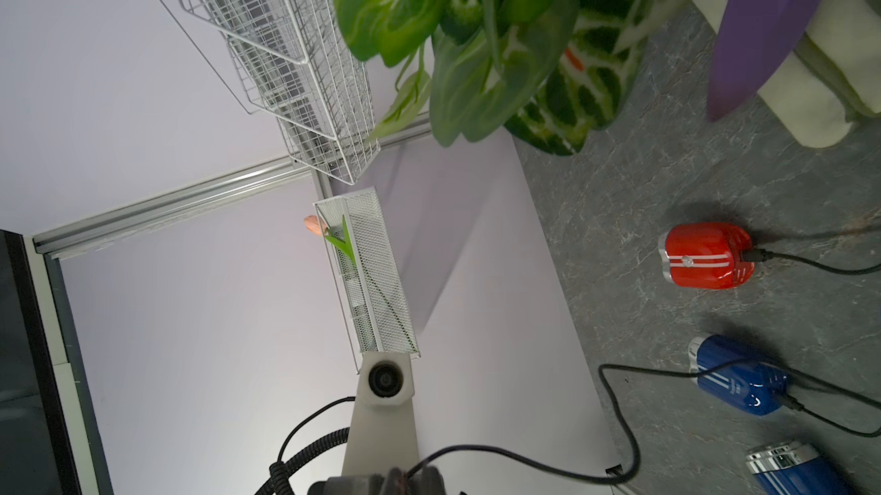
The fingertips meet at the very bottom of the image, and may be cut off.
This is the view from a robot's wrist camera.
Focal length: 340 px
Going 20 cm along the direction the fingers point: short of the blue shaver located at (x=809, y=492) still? no
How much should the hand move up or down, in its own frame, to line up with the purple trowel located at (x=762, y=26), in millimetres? 136 mm up
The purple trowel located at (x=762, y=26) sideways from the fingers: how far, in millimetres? 229 mm to the right
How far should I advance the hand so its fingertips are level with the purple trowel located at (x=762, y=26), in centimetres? 21.1 cm
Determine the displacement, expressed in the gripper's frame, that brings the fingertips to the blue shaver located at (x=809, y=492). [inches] 12.2 in to the right, 6.2 in down, 4.4 in forward
